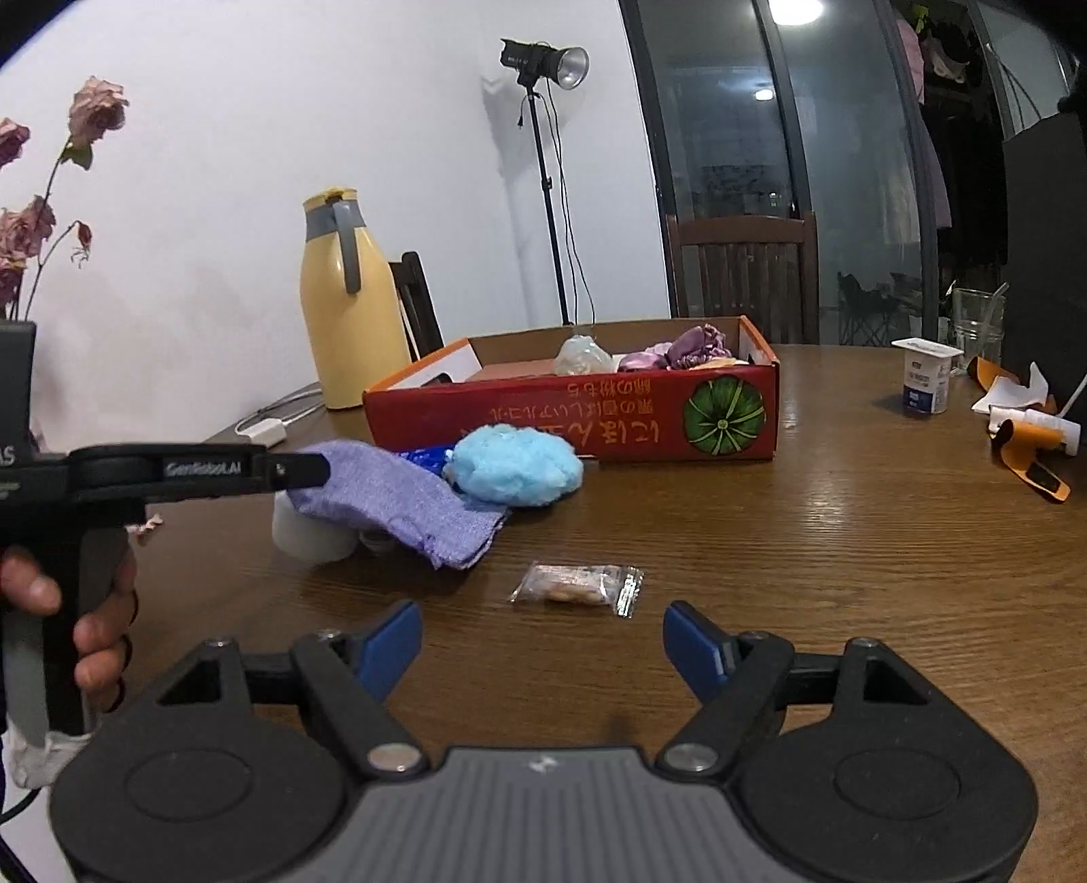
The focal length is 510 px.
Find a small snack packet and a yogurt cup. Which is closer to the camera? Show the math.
Small snack packet: pixel (578, 585), depth ≈ 23.0 cm
Yogurt cup: pixel (926, 375), depth ≈ 36.1 cm
Comparison: 23.0 < 36.1
Closer: small snack packet
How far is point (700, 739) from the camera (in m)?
0.06
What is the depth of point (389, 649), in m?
0.11
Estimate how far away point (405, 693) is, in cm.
19.7
